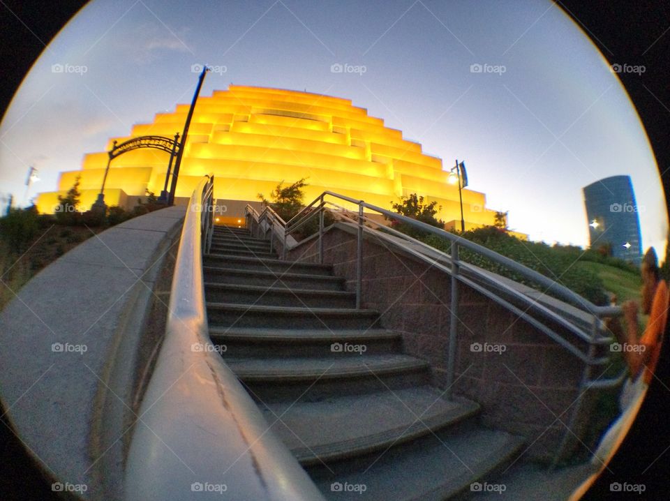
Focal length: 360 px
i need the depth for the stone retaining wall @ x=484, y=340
3.17 meters.
